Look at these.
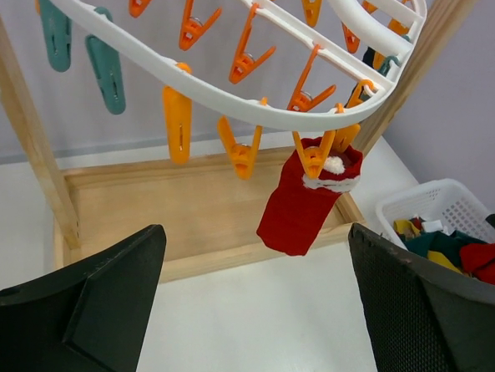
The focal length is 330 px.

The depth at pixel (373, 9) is 372 millimetres.
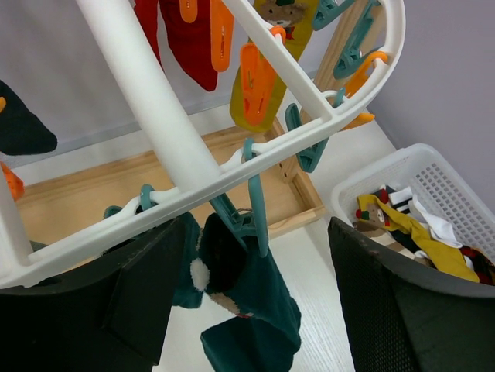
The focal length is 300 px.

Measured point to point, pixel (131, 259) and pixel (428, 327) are 80 millimetres apart.
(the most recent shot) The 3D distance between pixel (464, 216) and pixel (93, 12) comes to 673 millimetres.
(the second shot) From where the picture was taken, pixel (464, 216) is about 581 millimetres away.
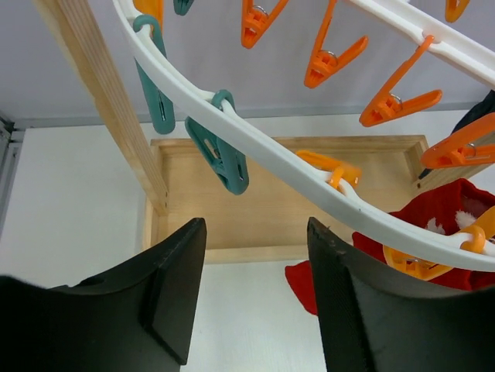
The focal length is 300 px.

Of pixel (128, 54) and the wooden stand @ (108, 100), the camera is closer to the wooden stand @ (108, 100).
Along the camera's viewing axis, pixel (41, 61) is 530 millimetres out.
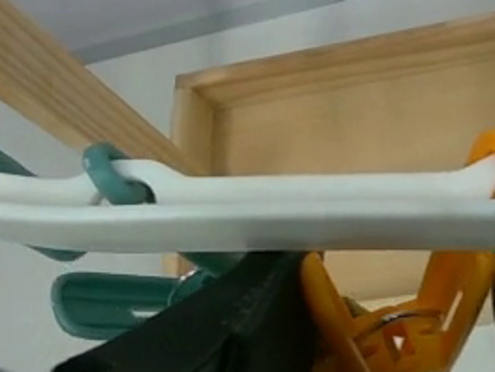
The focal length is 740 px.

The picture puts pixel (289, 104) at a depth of 658 millimetres.
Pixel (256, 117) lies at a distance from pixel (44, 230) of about 545 millimetres.
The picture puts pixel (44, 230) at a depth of 127 millimetres.
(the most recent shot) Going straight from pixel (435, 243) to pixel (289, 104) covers 553 millimetres.
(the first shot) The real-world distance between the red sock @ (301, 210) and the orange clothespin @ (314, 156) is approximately 131 millimetres.
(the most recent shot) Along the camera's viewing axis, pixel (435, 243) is 112 millimetres out.
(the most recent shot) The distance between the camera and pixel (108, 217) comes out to 120 millimetres.
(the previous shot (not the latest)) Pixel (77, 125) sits 651 millimetres from the camera.
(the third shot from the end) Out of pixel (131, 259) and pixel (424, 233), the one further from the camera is pixel (424, 233).
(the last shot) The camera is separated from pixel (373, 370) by 133 millimetres.
